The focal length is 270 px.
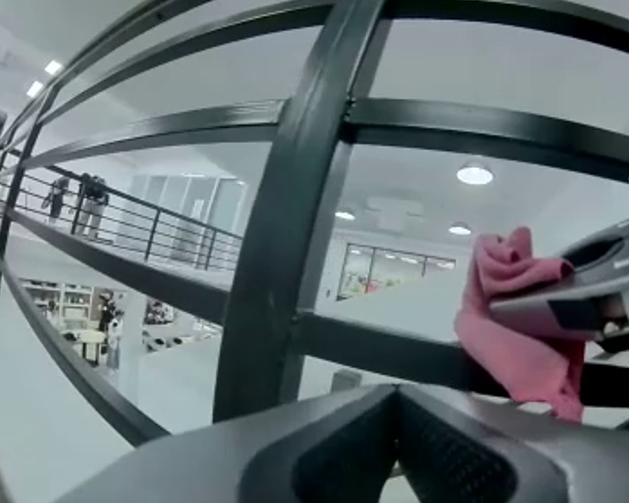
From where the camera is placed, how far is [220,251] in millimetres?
5609

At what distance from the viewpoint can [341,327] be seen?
0.599ft

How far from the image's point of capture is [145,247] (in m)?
4.384

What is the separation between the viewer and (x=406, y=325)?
1.462 meters

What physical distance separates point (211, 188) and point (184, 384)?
5218mm

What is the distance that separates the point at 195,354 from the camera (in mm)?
2116

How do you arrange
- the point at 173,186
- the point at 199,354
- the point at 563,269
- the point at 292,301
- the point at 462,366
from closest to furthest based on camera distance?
the point at 563,269 < the point at 462,366 < the point at 292,301 < the point at 199,354 < the point at 173,186

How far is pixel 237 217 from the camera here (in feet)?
19.757

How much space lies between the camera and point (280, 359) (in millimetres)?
186

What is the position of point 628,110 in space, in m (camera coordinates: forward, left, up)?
(1.089, -2.370, 1.198)

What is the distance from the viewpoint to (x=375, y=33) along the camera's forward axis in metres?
0.211

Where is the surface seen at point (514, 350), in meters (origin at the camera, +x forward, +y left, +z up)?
(0.120, -0.109, -0.058)

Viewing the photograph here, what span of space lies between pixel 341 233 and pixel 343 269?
1137 mm

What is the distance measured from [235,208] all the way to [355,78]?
245.23 inches

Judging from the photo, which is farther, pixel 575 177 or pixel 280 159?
pixel 575 177

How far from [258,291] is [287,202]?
67mm

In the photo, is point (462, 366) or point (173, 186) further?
point (173, 186)

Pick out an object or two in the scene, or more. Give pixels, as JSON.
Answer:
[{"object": "cloth", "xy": [519, 359]}, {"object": "bar", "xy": [363, 347]}]
